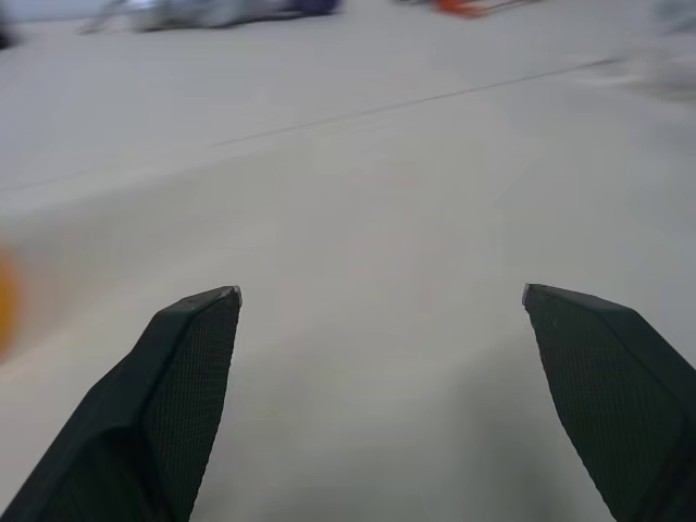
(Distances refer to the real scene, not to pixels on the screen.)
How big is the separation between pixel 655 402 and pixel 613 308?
0.065 feet

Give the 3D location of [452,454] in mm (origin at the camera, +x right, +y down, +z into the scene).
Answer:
(25, 46, 103)

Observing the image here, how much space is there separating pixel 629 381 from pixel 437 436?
5.3cm

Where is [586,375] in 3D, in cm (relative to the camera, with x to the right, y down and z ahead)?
(4.2, 2.0, 7.7)

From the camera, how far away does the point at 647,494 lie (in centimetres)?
6.2

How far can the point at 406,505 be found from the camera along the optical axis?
0.094 meters

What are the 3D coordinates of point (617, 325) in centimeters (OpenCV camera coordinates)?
(4.5, 1.1, 7.2)

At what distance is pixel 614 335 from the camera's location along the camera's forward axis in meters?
0.070

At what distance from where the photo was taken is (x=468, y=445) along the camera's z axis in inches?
4.08

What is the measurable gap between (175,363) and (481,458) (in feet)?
0.239

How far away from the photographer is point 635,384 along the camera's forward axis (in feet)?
0.212

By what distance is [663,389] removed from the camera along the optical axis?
0.060 metres

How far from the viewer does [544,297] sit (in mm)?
95

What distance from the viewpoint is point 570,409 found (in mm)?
81

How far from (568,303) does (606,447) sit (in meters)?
0.027

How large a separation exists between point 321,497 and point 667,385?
6.6 cm

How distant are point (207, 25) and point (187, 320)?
1.585 feet

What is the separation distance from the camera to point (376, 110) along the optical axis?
29.5 centimetres
